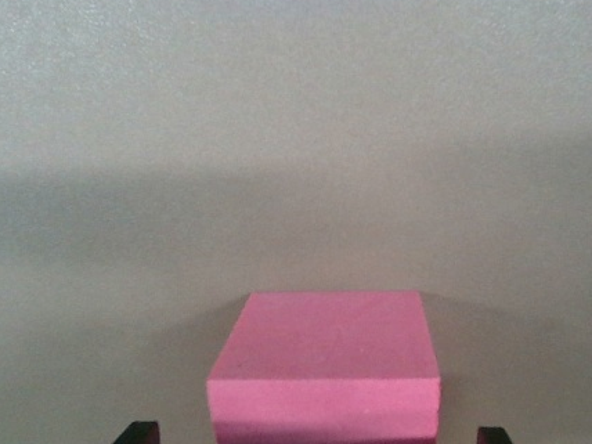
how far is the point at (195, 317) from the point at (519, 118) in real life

~13 cm

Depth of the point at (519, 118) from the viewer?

~16 cm

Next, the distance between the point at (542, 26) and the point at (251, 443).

~15 cm

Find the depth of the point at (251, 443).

~14 cm

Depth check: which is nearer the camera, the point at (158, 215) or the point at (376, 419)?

the point at (376, 419)

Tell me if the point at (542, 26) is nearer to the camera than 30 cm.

yes

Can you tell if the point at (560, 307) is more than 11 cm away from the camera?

yes

